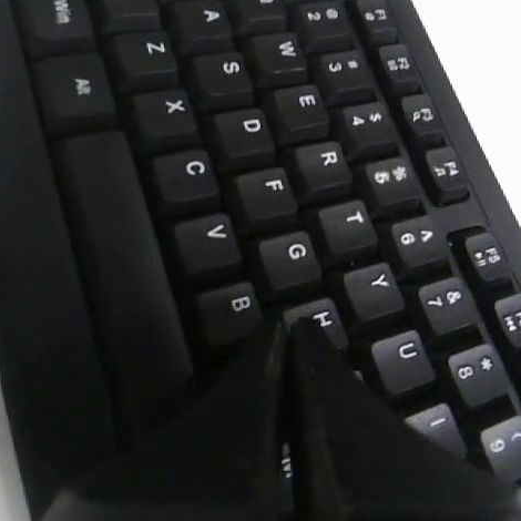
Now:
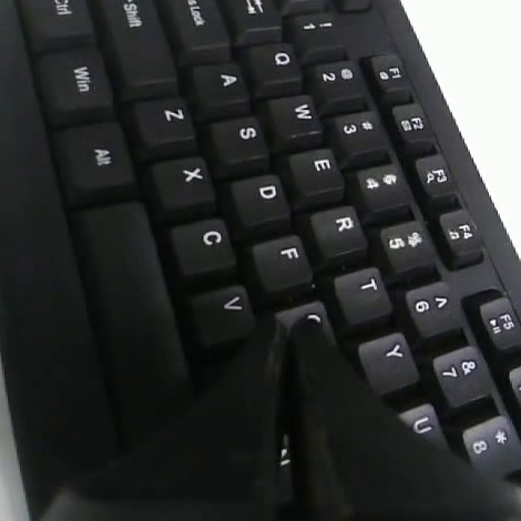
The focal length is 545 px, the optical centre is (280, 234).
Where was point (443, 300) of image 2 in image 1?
[429, 233]
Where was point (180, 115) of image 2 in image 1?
[162, 48]
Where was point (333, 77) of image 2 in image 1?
[318, 16]
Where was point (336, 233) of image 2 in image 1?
[321, 166]
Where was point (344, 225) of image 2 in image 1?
[329, 159]
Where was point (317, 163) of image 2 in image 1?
[302, 99]
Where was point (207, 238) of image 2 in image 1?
[190, 168]
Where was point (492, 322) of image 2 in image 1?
[478, 255]
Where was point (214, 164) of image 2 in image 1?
[197, 97]
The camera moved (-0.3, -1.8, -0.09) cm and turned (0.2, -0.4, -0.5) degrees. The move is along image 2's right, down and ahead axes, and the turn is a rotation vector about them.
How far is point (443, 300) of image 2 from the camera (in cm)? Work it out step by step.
Same point in image 1: (429, 233)
Lens distortion: small
With the camera's turn undone = (429, 233) rotated by (-0.2, 0.4, 0.5) degrees = (433, 236)
Disparity in y = 236 - 300 = -64 px
Pixels from centre = 236 - 234 = 2 px
Depth = (focal length * move down - pixels from centre * move ahead) / disparity = (545 * (-1.8) - 2 * (-0.09)) / (-64) = (-981 - (-0.18)) / (-64) = -980.82 / (-64) = 15.3 cm
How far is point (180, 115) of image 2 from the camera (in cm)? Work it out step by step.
Same point in image 1: (162, 48)
Lens distortion: small
With the camera's turn undone = (162, 48) rotated by (-0.2, 0.4, 0.5) degrees = (168, 49)
Disparity in y = 49 - 115 = -66 px
Pixels from centre = 49 - 234 = -185 px
Depth = (focal length * move down - pixels from centre * move ahead) / disparity = (545 * (-1.8) - (-185) * (-0.09)) / (-66) = (-981 - 16.65) / (-66) = -997.65 / (-66) = 15.1 cm
